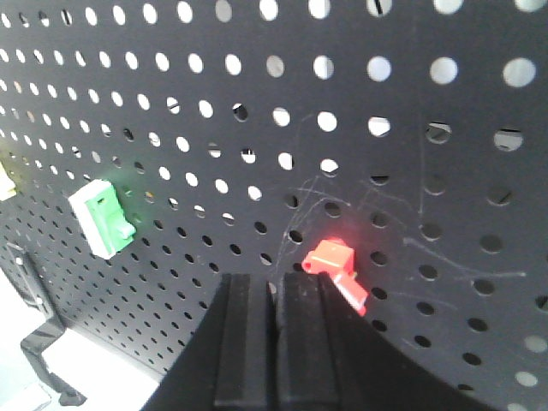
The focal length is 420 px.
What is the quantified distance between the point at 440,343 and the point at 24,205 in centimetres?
28.6

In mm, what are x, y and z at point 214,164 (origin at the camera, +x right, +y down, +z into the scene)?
(-24, -11, 176)

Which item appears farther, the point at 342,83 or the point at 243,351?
the point at 342,83

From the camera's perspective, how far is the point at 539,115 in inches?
4.23

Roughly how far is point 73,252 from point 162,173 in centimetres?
14.4

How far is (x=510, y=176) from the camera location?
4.65 inches

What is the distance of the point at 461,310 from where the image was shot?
0.148m

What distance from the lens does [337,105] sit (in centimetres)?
13.5

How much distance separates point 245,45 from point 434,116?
0.066 meters

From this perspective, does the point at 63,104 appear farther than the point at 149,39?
Yes

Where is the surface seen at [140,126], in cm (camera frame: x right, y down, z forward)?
(-5.9, -2.9, 18.9)

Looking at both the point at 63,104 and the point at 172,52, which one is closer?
the point at 172,52

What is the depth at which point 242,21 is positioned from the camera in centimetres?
13.9

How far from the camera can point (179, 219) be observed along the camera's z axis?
208 millimetres

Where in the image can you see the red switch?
(335,269)

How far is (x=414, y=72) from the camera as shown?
119 mm

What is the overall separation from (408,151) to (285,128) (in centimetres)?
4.3

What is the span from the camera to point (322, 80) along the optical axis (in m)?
0.134
